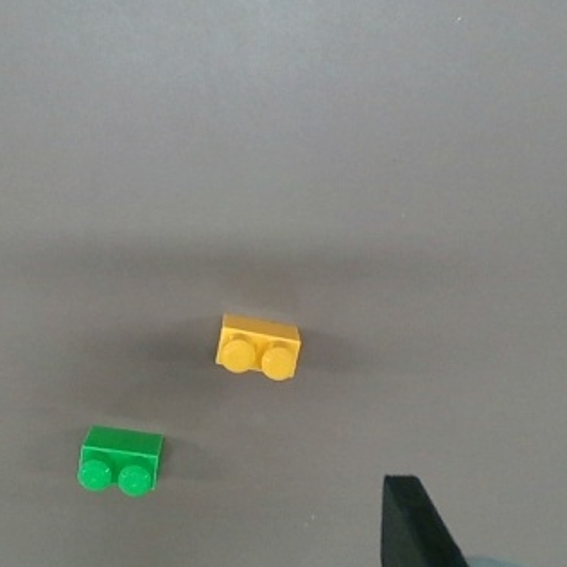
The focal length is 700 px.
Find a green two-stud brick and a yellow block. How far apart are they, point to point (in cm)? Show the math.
Green two-stud brick: pixel (121, 456), depth ~ 55.5 cm
Yellow block: pixel (252, 345), depth ~ 53.7 cm
Gap across the image ~ 13.9 cm
Depth gap = 55.5 - 53.7 = 1.8 cm
Total distance = sqrt(gap across the image**2 + depth gap**2) = sqrt(13.9**2 + 1.8**2) = 14.0 cm
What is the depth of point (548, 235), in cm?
56.2
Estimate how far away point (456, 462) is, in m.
0.60
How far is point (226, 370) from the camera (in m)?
0.58
